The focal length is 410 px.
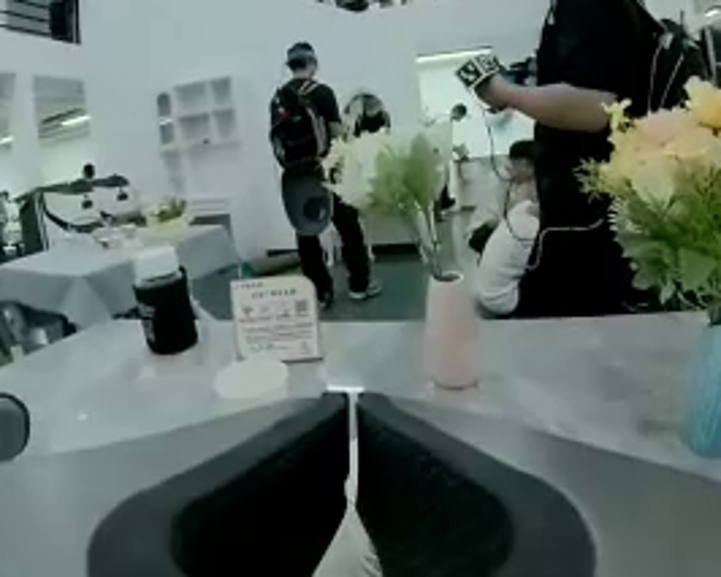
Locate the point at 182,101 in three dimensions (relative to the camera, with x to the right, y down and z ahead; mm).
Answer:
(-1710, -1721, 3416)

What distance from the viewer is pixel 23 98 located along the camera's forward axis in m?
3.138

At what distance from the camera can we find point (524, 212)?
182.7 centimetres

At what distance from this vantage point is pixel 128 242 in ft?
4.779

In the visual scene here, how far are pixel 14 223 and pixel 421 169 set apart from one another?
4.327 m

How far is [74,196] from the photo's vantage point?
322.6cm

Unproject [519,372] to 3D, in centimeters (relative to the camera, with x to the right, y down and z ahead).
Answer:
(18.4, 10.3, 47.3)

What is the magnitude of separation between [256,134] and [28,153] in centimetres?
247.0

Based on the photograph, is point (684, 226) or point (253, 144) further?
point (253, 144)

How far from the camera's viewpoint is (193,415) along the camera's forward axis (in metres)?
0.459

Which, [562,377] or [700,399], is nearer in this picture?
[700,399]

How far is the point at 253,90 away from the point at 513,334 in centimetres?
354.7

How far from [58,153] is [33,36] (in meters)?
1.312

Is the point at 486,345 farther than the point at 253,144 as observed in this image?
No

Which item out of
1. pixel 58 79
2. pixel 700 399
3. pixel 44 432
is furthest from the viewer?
pixel 58 79

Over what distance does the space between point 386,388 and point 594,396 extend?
226 millimetres

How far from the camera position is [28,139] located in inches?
130.02

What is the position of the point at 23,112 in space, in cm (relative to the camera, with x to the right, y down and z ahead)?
(-346.3, -161.8, 318.0)

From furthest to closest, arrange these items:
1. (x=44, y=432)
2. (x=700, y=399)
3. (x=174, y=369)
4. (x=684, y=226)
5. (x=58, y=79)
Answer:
(x=58, y=79) > (x=174, y=369) > (x=44, y=432) > (x=700, y=399) > (x=684, y=226)

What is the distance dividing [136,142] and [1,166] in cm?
177.9

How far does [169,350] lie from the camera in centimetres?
60.9

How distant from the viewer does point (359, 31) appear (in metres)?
3.198

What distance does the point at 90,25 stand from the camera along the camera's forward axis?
329.5 centimetres
